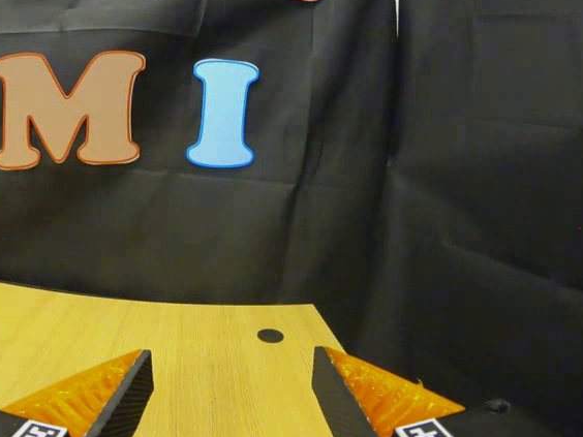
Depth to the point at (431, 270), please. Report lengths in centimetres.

76.4 centimetres

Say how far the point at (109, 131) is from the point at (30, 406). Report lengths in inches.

28.0 inches

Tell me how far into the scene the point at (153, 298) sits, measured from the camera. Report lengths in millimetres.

763 millimetres

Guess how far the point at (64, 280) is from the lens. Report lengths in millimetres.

677 millimetres

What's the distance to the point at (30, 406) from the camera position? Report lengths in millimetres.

70 millimetres

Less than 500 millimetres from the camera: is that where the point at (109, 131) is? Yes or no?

No

